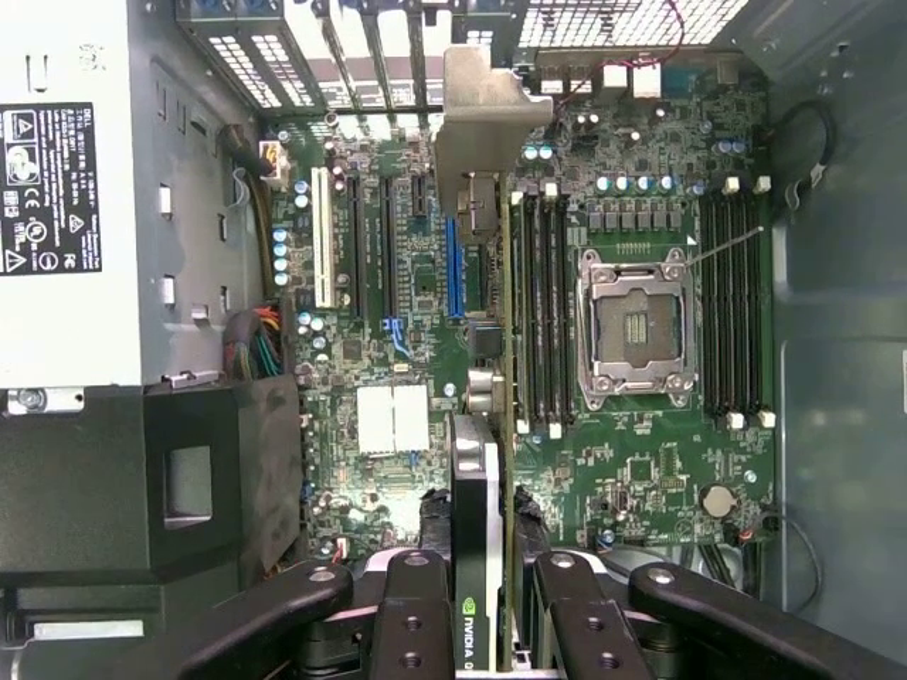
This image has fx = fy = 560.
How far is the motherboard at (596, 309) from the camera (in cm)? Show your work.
Real size ≈ 30.6 cm
Edge pixels: (295, 320), (770, 303)
Size in pixels = √((770 − 295)² + (320 − 303)²) = 475 px
Distance = focal length × real size / size in pixels = 560 × 30.6 / 475 = 36.1 cm
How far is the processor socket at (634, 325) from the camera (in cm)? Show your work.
Real size ≈ 8.3 cm
Edge pixels: (634, 264), (636, 393)
Size in pixels = √((636 − 634)² + (393 − 264)²) = 129 px
Distance = focal length × real size / size in pixels = 560 × 8.3 / 129 = 36.0 cm
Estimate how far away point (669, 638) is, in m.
0.094
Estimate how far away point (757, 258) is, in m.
0.357
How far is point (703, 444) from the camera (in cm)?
36.3
